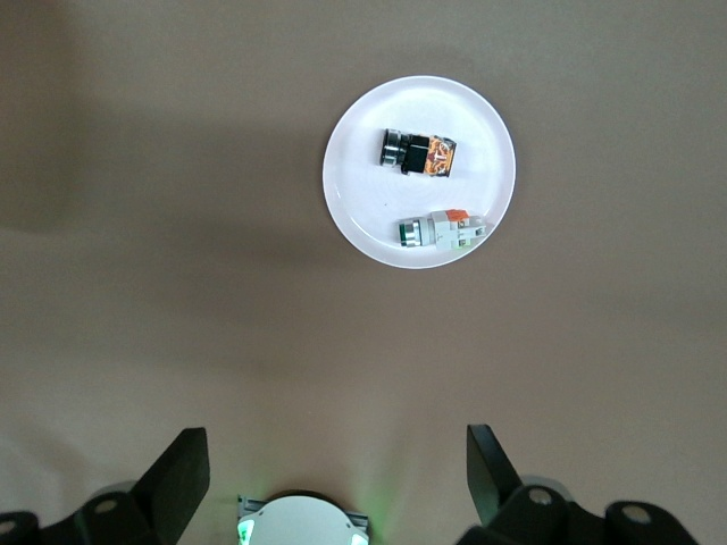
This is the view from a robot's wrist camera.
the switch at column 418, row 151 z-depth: 15.7 inches.
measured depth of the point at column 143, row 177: 17.7 inches.
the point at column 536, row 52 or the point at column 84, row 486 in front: The point at column 536, row 52.
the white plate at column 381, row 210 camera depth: 17.7 inches.
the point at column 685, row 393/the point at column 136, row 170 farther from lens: The point at column 685, row 393.
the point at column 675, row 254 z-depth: 18.0 inches.
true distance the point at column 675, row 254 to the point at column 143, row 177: 22.0 inches.
